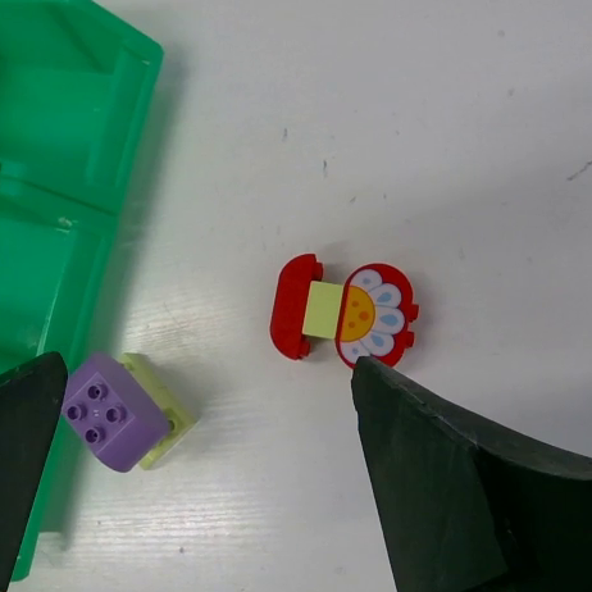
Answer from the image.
Width of the yellow lego at (323, 295) please. In mm, please.

~19 mm.

Please work out how wide the purple lego at (115, 417) is. In mm, please.

~41 mm.

Tell me how far into the scene the purple lego at (115, 417) sits, measured from the camera. In mm, please.

~268 mm.

Along whichever side is longest, how long is the yellow lego at (323, 295), in mm?

~31 mm.

What's the span of the purple lego at (115, 417) along its longest direction, in mm?

~60 mm.

